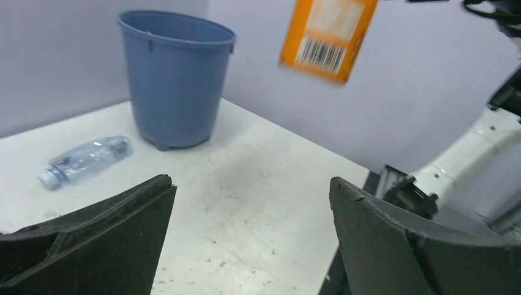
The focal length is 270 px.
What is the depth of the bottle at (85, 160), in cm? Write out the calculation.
Physical span ≈ 5.9 cm
Opposite edges: (79, 146), (90, 173)
Span in pixels = √((90 − 79)² + (173 − 146)²) = 29 px
Distance from the camera = focal length × physical span / span in pixels = 270 × 5.9 / 29 = 54.9 cm
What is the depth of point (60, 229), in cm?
7.3
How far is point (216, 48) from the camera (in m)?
0.518
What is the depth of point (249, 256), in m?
0.469
